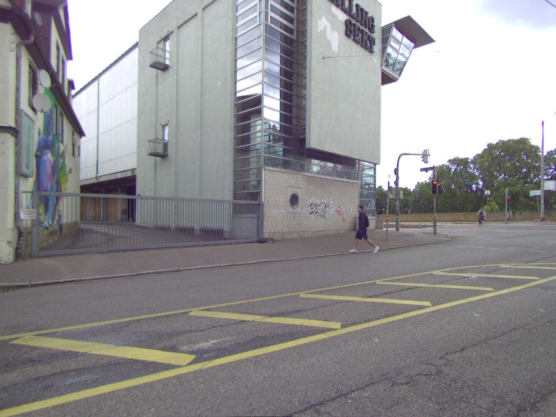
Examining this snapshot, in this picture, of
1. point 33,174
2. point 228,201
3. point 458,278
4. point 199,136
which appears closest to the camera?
point 458,278

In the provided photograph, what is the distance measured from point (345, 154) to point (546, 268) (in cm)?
1399

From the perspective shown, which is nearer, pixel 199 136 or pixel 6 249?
pixel 6 249

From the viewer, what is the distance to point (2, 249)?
29.5ft

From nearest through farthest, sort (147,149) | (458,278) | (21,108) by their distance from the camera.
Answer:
1. (458,278)
2. (21,108)
3. (147,149)

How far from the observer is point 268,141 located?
18.0m

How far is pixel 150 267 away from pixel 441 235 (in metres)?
15.7

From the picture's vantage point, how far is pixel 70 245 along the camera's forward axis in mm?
12754

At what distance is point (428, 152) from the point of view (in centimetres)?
3182

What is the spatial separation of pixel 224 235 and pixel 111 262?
6.49 metres

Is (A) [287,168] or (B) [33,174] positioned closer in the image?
(B) [33,174]

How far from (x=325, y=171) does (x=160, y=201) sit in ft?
39.0

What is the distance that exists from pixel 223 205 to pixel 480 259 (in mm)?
12834

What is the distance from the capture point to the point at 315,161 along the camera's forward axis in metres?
20.9

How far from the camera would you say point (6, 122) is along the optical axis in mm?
9225

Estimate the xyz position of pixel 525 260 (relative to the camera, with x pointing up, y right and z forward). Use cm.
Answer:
(-142, 695, 993)

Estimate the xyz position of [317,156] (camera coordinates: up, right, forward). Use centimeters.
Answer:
(310, 242, 2140)

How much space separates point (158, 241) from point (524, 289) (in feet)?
42.8

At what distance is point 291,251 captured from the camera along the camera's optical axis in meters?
12.7

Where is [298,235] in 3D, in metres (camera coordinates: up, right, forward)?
(-1.43, 1.15, 19.25)

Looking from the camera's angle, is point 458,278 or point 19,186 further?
point 19,186

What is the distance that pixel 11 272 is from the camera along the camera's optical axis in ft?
25.5

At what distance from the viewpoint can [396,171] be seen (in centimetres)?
2677
